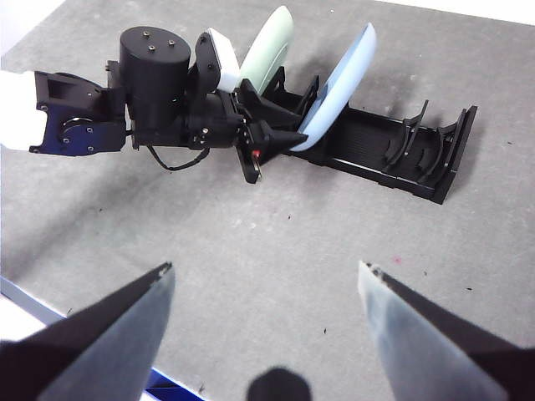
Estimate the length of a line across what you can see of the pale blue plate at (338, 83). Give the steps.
True span ≈ 16.7 cm
Edge pixels: (296, 151), (375, 34)
Apparent span = sqrt((375 - 296)^2 + (151 - 34)^2) = 141 px
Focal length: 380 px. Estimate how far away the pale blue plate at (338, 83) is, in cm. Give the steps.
Depth = focal length * true span / apparent span = 380 * 16.7 / 141 = 45.0 cm
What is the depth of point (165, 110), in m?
0.364
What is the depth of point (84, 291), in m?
0.530
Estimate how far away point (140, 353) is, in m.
0.101
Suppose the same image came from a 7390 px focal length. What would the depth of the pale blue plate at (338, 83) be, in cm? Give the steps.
Depth = focal length * true span / apparent span = 7390 * 16.7 / 141 = 875.3 cm
